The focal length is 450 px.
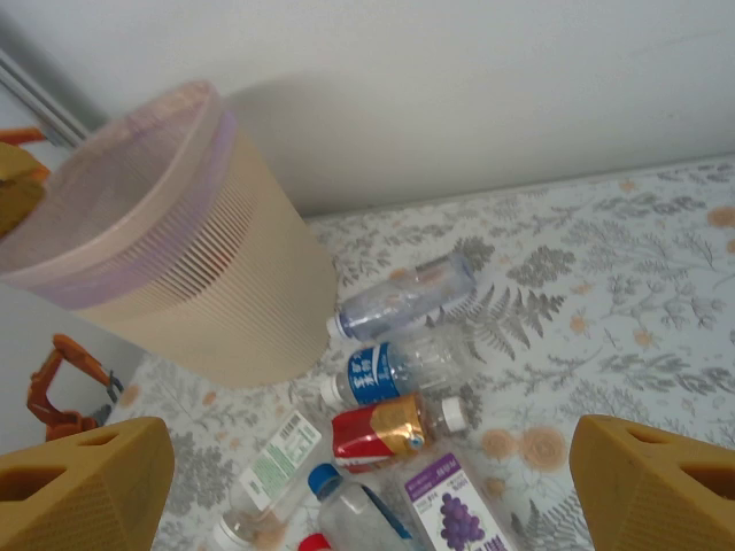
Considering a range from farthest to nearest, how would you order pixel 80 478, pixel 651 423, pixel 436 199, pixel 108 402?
pixel 108 402, pixel 436 199, pixel 651 423, pixel 80 478

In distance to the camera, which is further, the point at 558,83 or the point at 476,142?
the point at 476,142

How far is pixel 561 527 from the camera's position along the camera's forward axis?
0.362 m

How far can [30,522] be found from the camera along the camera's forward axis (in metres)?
0.057

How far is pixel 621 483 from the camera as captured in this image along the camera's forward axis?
0.076 metres

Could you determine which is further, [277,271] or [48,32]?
[48,32]

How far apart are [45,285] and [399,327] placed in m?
0.361

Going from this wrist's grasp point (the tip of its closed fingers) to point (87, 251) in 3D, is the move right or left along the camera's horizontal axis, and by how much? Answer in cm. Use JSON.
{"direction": "left", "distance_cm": 22.6}

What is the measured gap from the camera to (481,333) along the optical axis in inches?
19.64

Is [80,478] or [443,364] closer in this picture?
[80,478]

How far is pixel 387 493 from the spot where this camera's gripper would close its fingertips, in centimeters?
38.9

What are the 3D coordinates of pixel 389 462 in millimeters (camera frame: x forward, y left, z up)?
(425, -20, -177)

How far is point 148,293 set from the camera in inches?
15.83

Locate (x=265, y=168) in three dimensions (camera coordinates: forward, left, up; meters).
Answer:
(0.525, 0.119, 0.124)

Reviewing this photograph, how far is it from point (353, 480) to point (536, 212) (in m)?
0.381

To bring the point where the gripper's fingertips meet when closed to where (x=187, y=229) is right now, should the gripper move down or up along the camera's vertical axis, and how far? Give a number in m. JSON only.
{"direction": "up", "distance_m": 0.075}

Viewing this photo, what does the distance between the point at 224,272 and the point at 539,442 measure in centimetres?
33.5

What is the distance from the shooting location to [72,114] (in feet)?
2.414

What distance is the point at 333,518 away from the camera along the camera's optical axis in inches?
16.09

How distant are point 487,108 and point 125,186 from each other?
47.7cm

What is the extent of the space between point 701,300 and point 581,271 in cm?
11.0

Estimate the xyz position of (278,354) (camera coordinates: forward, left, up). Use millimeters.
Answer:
(536, 107, -94)

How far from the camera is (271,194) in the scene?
515mm

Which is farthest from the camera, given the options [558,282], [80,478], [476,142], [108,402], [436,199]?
[108,402]

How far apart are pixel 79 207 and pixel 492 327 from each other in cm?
51.2

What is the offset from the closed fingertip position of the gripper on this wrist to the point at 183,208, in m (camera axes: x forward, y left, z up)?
(0.300, 0.162, 0.092)

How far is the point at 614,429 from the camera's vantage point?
82 millimetres
